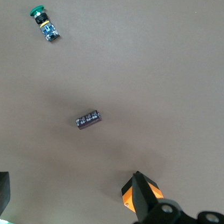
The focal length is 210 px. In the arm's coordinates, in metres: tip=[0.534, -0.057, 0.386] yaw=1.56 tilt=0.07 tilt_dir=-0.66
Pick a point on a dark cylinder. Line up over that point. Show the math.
Dark cylinder: pixel (89, 119)
Spot straight below the gripper: (87, 99)
Offset right in the image: about 0.003 m
Offset up in the image: about -0.050 m
Image right, in the arm's axes = (cos(yaw), sin(yaw)) = (cos(1.56), sin(1.56)) = (0.011, 1.000)
Image up, in the arm's axes = (-sin(yaw), cos(yaw)) = (-1.000, 0.011)
Move = offset right * image right + offset up * image up = 0.003 * (0.011, 1.000) + (-0.050) * (-1.000, 0.011) = (0.050, 0.002) m
New position = tip + move = (0.534, -0.057) + (0.050, 0.002) = (0.584, -0.055) m
Distance to move = sqrt(0.050^2 + 0.002^2) = 0.050 m
Lined up already (within 0.02 m)? 0.050 >= 0.02, so no
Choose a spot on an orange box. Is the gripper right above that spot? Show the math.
Orange box: pixel (127, 198)
Spot straight below the gripper: (87, 99)
Offset right in the image: about 0.102 m
Offset up in the image: about -0.257 m
Image right, in the arm's axes = (cos(yaw), sin(yaw)) = (cos(1.56), sin(1.56)) = (0.011, 1.000)
Image up, in the arm's axes = (-sin(yaw), cos(yaw)) = (-1.000, 0.011)
Move = offset right * image right + offset up * image up = 0.102 * (0.011, 1.000) + (-0.257) * (-1.000, 0.011) = (0.258, 0.099) m
New position = tip + move = (0.534, -0.057) + (0.258, 0.099) = (0.792, 0.042) m
Distance to move = sqrt(0.258^2 + 0.099^2) = 0.276 m
Lined up (within 0.02 m)? 0.276 >= 0.02, so no
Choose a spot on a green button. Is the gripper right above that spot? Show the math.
Green button: pixel (44, 24)
Spot straight below the gripper: (87, 99)
Offset right in the image: about -0.096 m
Offset up in the image: about 0.182 m
Image right, in the arm's axes = (cos(yaw), sin(yaw)) = (cos(1.56), sin(1.56)) = (0.011, 1.000)
Image up, in the arm's axes = (-sin(yaw), cos(yaw)) = (-1.000, 0.011)
Move = offset right * image right + offset up * image up = -0.096 * (0.011, 1.000) + 0.182 * (-1.000, 0.011) = (-0.183, -0.094) m
New position = tip + move = (0.534, -0.057) + (-0.183, -0.094) = (0.351, -0.151) m
Distance to move = sqrt((-0.183)^2 + (-0.094)^2) = 0.206 m
Lined up (within 0.02 m)? 0.206 >= 0.02, so no
